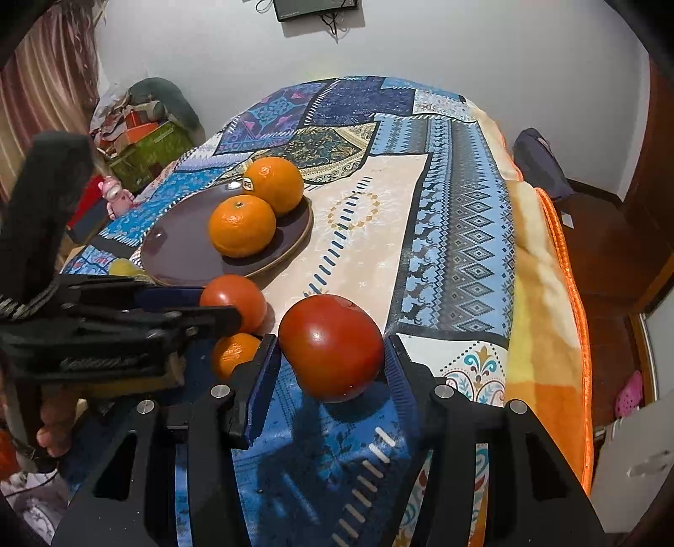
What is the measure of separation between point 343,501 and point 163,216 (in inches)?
13.44

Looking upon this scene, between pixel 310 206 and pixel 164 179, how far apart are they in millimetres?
1019

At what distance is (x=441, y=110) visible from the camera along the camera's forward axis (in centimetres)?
37.6

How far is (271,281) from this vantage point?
0.217 metres

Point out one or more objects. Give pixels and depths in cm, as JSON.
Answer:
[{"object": "small orange fruit", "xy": [234, 353], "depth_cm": 14.3}]

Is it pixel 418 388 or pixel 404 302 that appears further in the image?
pixel 404 302

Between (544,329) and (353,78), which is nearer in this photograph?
(544,329)

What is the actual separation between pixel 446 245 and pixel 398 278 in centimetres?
4.6

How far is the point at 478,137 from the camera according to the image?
30.5 centimetres

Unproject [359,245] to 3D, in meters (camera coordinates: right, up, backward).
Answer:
(0.025, 0.028, -0.215)

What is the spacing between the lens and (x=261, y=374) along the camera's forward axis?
8.6cm

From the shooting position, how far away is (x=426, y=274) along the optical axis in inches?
6.90

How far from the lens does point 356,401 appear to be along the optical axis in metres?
0.139

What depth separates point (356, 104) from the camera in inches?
17.39

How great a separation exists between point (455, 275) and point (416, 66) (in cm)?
131.7

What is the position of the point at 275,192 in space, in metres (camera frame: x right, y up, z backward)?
(-0.052, 0.085, -0.241)

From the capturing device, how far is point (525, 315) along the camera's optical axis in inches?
5.59

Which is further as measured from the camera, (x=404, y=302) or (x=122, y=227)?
(x=122, y=227)
